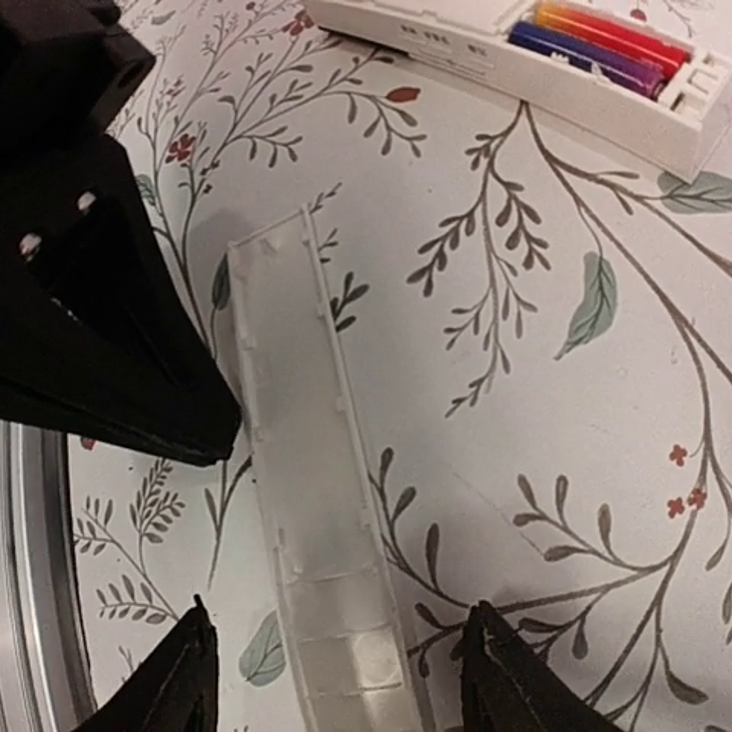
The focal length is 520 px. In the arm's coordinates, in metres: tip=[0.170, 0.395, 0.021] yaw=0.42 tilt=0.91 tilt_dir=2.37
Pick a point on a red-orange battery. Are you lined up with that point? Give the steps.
Red-orange battery: at (612, 37)
Going straight down, the gripper lands at: (366, 620)
Error right in the picture ~ 0.083 m
Error up in the picture ~ 0.125 m
Picture right, in the arm's axes = (cos(yaw), sin(yaw)) = (cos(0.42), sin(0.42)) = (0.913, 0.408)
Picture up, in the arm's axes = (-sin(yaw), cos(yaw)) = (-0.408, 0.913)
Move = error right * picture right + error up * picture up = 0.083 * (0.913, 0.408) + 0.125 * (-0.408, 0.913) = (0.025, 0.148) m
Target = tip + move = (0.170, 0.395) + (0.025, 0.148) = (0.195, 0.543) m
Distance to move = sqrt(0.025**2 + 0.148**2) = 0.150 m
Lined up (within 0.02 m)? 0.150 >= 0.02, so no
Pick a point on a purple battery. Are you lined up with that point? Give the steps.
Purple battery: at (642, 77)
Going straight down, the gripper lands at: (366, 620)
Error right in the picture ~ 0.084 m
Error up in the picture ~ 0.108 m
Picture right, in the arm's axes = (cos(yaw), sin(yaw)) = (cos(0.42), sin(0.42)) = (0.913, 0.408)
Picture up, in the arm's axes = (-sin(yaw), cos(yaw)) = (-0.408, 0.913)
Move = error right * picture right + error up * picture up = 0.084 * (0.913, 0.408) + 0.108 * (-0.408, 0.913) = (0.033, 0.133) m
Target = tip + move = (0.170, 0.395) + (0.033, 0.133) = (0.203, 0.528) m
Distance to move = sqrt(0.033**2 + 0.133**2) = 0.137 m
Lined up (within 0.02 m)? 0.137 >= 0.02, so no
